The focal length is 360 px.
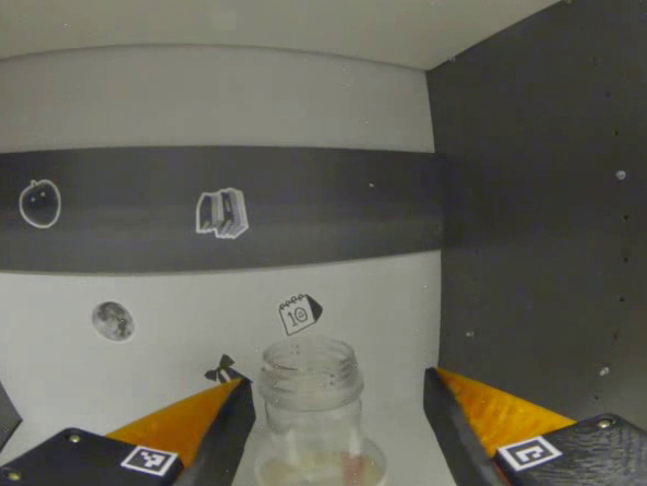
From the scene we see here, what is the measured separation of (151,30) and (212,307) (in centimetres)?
28.5

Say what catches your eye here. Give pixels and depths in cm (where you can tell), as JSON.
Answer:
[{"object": "bottle", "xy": [318, 448]}, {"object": "white shelf floor", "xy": [411, 470]}, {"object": "cabinet", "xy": [531, 240], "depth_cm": 25.8}]

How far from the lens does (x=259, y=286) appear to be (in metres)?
0.301

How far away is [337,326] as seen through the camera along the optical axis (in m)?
0.329

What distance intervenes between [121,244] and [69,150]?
0.105m

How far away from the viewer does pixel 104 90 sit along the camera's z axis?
0.779 feet

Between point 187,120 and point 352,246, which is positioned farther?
point 352,246

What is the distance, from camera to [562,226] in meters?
0.227

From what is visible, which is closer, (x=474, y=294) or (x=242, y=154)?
(x=242, y=154)

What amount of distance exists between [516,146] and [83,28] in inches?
15.94

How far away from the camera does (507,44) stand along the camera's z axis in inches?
9.40

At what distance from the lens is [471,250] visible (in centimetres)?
32.7

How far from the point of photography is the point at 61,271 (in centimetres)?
24.0

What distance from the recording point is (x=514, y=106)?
253 mm

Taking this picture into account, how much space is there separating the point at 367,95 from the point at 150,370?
1.221 feet

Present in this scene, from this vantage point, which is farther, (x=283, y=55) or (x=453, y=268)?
(x=453, y=268)

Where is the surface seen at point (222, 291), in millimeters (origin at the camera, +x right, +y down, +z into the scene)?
(-87, 48, 290)

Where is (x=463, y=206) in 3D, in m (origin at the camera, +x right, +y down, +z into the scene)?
(0.142, -0.039, 0.334)
